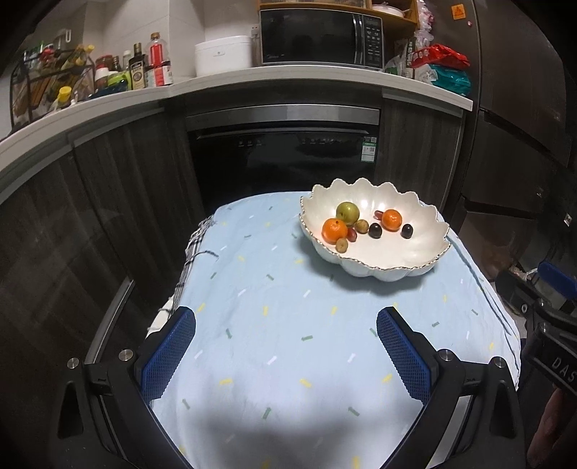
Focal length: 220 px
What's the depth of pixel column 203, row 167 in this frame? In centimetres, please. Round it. approx. 66 cm
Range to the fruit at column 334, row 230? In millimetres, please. approx. 382 mm
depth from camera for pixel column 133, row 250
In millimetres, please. approx. 436 mm
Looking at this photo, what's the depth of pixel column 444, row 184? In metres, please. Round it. approx. 0.65 m
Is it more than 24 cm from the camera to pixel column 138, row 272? yes
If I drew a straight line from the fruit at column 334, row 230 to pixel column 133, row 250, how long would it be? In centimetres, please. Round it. approx. 45 cm
